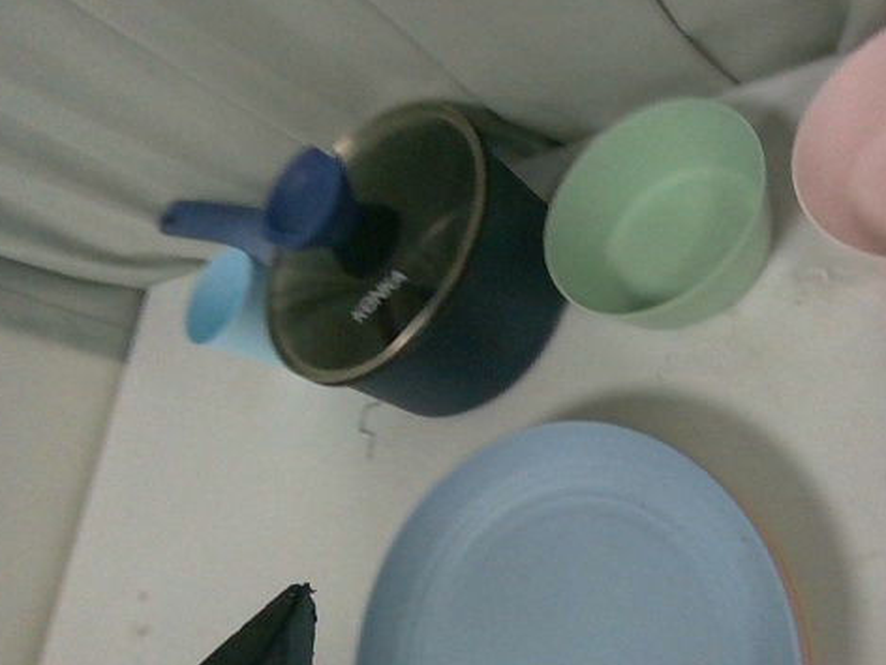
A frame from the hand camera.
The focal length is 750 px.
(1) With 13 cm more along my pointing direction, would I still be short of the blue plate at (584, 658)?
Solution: yep
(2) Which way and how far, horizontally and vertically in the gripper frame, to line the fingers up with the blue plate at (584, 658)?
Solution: 1.8 cm right and 19.9 cm down
